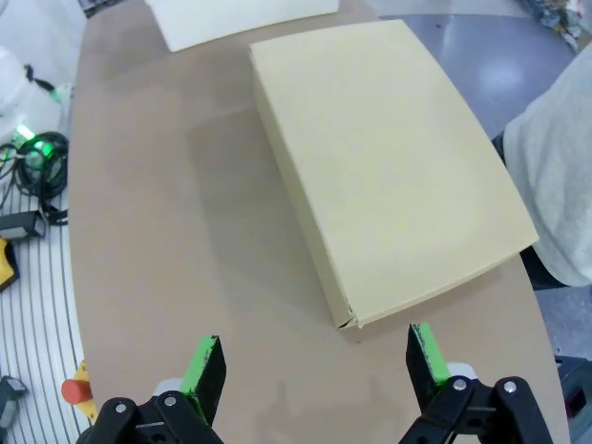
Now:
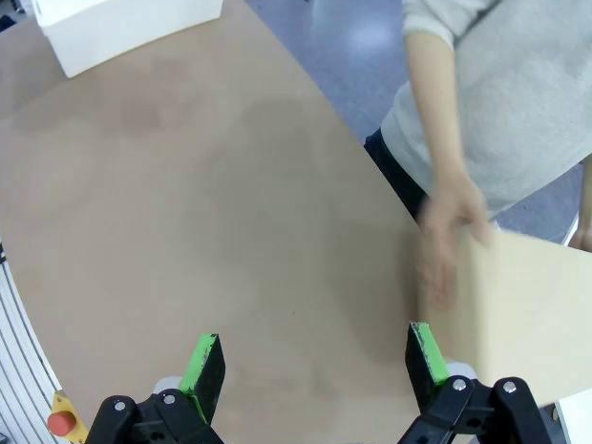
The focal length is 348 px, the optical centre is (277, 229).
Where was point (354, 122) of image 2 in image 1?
hidden
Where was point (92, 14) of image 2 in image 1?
out of view
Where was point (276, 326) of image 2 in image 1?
[333, 352]
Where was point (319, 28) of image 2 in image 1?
[449, 54]
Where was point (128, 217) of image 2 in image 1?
[200, 197]
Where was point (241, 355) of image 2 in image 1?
[283, 376]
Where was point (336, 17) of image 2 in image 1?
[466, 46]
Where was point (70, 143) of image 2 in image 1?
[159, 115]
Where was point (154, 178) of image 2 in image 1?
[237, 162]
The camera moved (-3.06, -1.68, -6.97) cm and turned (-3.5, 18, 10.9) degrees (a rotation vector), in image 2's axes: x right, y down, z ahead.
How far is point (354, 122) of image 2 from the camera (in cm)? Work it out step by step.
In image 1: hidden, so can't triangulate
Estimated depth ≈ 167.6 cm
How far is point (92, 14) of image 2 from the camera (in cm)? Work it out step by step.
In image 1: out of view, so can't triangulate
Estimated depth ≈ 41.6 cm
